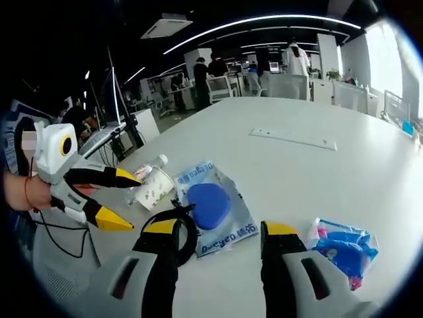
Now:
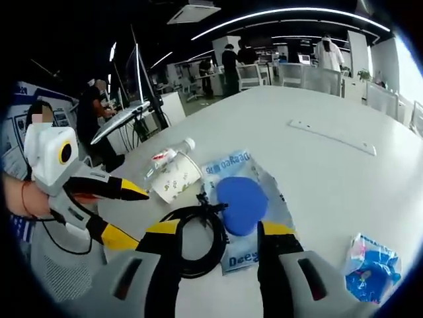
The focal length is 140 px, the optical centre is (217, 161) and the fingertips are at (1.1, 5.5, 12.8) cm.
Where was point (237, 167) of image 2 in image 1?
[203, 175]
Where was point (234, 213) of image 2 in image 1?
[202, 212]
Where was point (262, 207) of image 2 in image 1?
[224, 205]
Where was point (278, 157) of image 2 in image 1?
[238, 163]
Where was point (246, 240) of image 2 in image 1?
[213, 232]
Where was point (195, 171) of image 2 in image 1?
[169, 182]
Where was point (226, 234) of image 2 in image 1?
[197, 229]
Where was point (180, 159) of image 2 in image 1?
[155, 173]
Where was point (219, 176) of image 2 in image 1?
[189, 184]
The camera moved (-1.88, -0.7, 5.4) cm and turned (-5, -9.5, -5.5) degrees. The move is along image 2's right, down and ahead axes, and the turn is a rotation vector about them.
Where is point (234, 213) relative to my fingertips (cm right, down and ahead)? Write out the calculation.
Same point in image 1: (202, 212)
Lens distortion: small
Corrected for the turn = (202, 212) rotated by (5, 9.5, 5.5) degrees = (221, 198)
Parallax in y = 198 - 213 = -15 px
Pixels from centre = 198 - 161 = 37 px
Depth = (focal length × move down - pixels from centre × move ahead) / parallax = (140 × (-0.7) - 37 × 5.4) / (-15) = (-98 - 199.8) / (-15) = -297.8 / (-15) = 19.9 cm
Right of the camera ≈ 2.6 cm
Down from the camera ≈ 7.8 cm
From the fingertips = (right, down, depth) - fingertips = (2.6, 7.8, 19.9) - (1.1, 5.5, 12.8) = (1.5, 2.3, 7.1) cm
Between the fingers? no
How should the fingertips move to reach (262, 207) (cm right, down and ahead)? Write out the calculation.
Same point in image 1: (224, 205)
Lens distortion: too large to triangulate
Depth ≈ 18.8 cm
Right of the camera ≈ 6.6 cm
Down from the camera ≈ 6.7 cm
From the fingertips = (right, down, depth) - fingertips = (6.6, 6.7, 18.8) - (1.1, 5.5, 12.8) = (5.5, 1.2, 6.0) cm
Between the fingers? no
